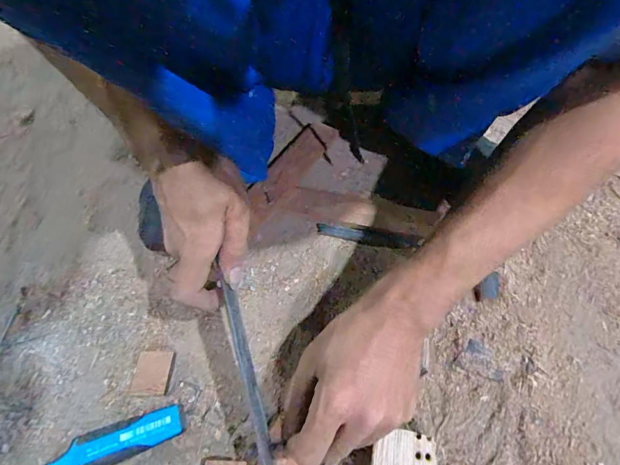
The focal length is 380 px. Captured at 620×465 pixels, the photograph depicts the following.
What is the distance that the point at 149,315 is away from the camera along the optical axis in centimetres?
37.0

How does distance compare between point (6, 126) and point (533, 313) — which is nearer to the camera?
point (533, 313)

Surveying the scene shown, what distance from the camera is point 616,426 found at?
30.6 centimetres

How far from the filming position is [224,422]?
0.322 metres

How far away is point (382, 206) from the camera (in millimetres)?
426

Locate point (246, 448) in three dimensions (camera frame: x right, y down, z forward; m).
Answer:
(-0.049, 0.170, 0.311)

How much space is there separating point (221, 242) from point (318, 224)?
0.473 ft

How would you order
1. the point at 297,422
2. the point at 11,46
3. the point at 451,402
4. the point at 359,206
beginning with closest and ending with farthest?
1. the point at 297,422
2. the point at 451,402
3. the point at 359,206
4. the point at 11,46

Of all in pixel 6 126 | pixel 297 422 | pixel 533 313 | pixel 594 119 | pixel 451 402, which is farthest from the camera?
pixel 6 126

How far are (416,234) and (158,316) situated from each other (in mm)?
269

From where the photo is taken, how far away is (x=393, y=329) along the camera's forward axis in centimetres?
27.0

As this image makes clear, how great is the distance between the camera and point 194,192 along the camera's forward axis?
11.49 inches

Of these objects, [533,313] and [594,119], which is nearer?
[594,119]

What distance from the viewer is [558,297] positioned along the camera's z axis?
36.5 centimetres

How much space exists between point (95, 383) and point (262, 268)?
6.69 inches

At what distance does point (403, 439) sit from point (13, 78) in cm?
70.1

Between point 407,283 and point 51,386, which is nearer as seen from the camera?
point 407,283

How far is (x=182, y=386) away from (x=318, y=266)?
0.162 m

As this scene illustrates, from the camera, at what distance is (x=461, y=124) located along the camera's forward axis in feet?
1.016

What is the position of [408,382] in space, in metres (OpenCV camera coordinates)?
(0.070, 0.105, 0.268)

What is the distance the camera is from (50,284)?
15.53 inches

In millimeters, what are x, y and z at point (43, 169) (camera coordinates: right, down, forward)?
(-319, -77, 476)

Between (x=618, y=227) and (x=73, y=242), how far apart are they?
59.7cm
